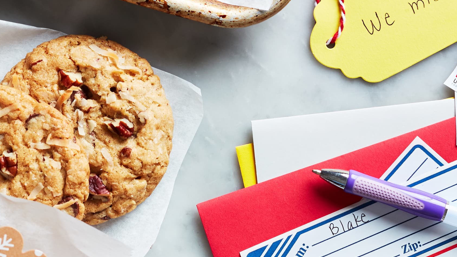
bigger in real life the cookie on parchment paper near (x=105, y=115) or the purple pen grip: The cookie on parchment paper.
the purple pen grip width across: 0.9 cm.
the white tissue paper near (x=38, y=224) distance from lens: 35.1 cm.
3D distance between the cookie on parchment paper near (x=105, y=115) and the purple pen grip near (x=397, y=195): 13.0 cm.
